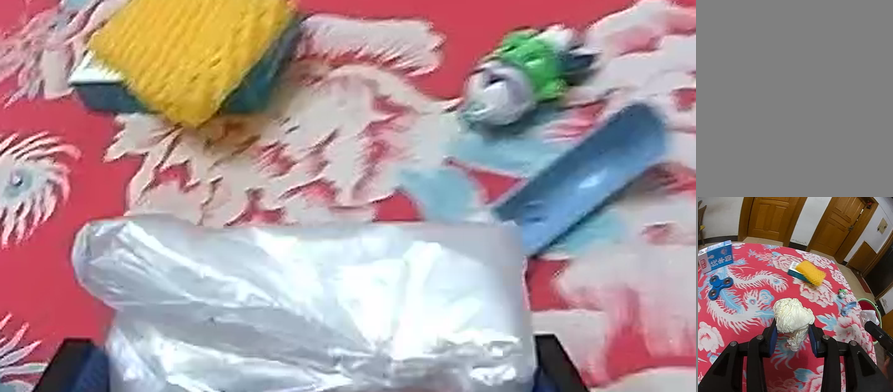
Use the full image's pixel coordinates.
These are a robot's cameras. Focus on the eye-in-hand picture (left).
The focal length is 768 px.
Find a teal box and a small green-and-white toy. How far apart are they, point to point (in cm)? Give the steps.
Teal box: at (268, 80), depth ≈ 28.9 cm
Small green-and-white toy: at (521, 73), depth ≈ 22.7 cm
Difference in the image plane ≈ 8.0 cm
Depth difference = 28.9 - 22.7 = 6.2 cm
Straight-line distance = √(difference in the image plane² + depth difference²) = √(8.0² + 6.2²) = 10.1 cm
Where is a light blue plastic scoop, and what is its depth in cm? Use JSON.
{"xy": [577, 181], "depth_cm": 20.7}
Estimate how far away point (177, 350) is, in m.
0.113
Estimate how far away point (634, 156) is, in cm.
19.7
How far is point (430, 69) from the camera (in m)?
0.271
